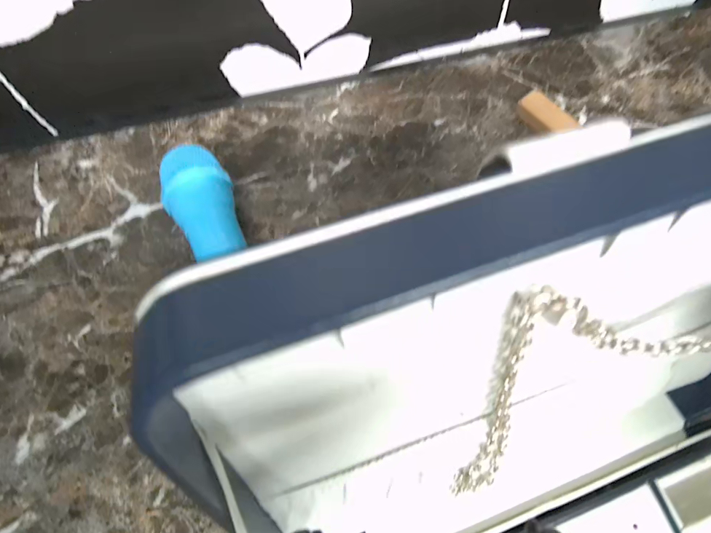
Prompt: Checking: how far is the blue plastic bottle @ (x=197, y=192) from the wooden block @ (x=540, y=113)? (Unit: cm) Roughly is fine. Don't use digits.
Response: twenty-eight centimetres

